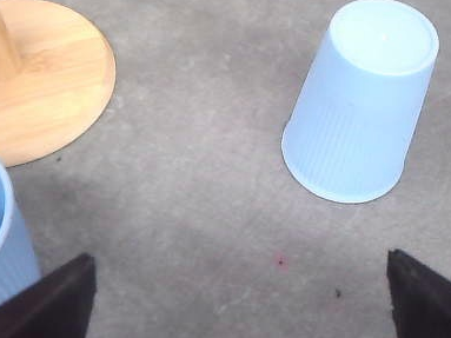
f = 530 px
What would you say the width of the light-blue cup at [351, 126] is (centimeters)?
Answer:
6.6 centimeters
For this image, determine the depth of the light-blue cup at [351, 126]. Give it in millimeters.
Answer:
290 millimeters
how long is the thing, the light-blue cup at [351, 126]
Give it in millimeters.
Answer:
125 millimeters
